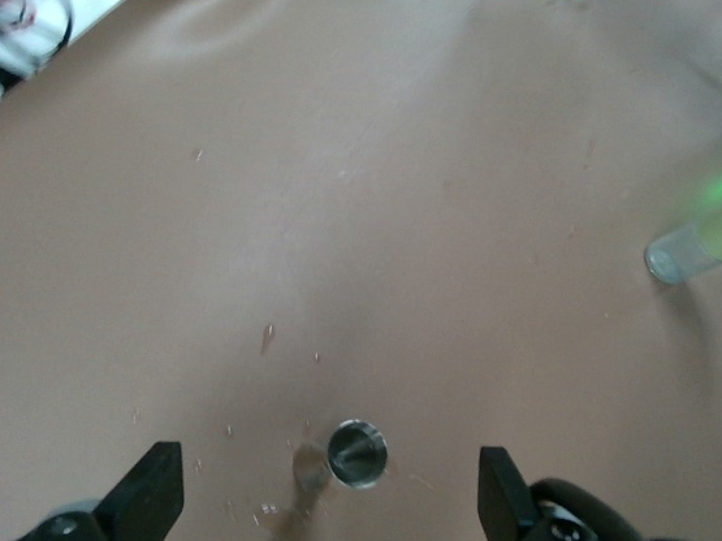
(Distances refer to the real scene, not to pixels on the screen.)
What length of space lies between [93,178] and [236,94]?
19.9 cm

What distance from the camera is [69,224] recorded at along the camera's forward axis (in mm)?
475

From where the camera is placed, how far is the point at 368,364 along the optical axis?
1.735 feet

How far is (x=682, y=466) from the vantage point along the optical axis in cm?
63.0

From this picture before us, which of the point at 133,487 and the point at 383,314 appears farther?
the point at 383,314

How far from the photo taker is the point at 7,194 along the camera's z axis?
18.33 inches

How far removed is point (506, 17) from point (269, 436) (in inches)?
32.04

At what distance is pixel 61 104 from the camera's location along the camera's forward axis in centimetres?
52.2

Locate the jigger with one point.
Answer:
(355, 453)

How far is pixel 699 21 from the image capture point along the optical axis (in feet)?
3.92

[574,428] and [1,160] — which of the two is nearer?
[1,160]

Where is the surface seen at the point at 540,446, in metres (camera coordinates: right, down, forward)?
(0.204, 0.200, 0.565)

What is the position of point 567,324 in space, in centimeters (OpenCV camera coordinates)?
(27.0, 7.1, 65.5)

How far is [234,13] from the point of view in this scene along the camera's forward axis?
66.0cm

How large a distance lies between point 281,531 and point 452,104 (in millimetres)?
601

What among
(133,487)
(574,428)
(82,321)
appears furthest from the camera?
(574,428)

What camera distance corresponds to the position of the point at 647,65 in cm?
101.4

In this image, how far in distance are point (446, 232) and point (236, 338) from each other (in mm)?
300
